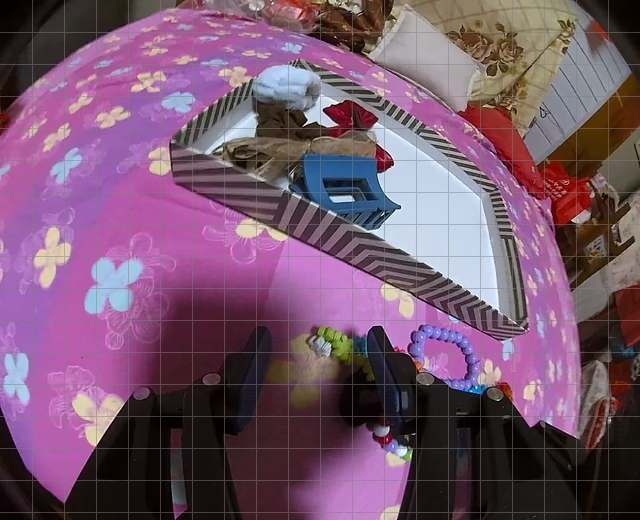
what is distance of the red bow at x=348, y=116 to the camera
About 8.9 in.

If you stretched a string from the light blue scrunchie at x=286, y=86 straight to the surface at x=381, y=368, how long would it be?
About 8.4 in.

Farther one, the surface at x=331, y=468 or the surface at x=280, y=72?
The surface at x=280, y=72.

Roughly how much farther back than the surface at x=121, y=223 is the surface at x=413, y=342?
About 1.8 in.

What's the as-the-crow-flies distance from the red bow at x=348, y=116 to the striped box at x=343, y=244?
About 6.7 in.

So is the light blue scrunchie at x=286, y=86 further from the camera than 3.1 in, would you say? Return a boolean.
True

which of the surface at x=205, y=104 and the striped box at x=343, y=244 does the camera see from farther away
The surface at x=205, y=104.

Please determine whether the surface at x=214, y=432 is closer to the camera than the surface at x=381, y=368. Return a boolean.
True

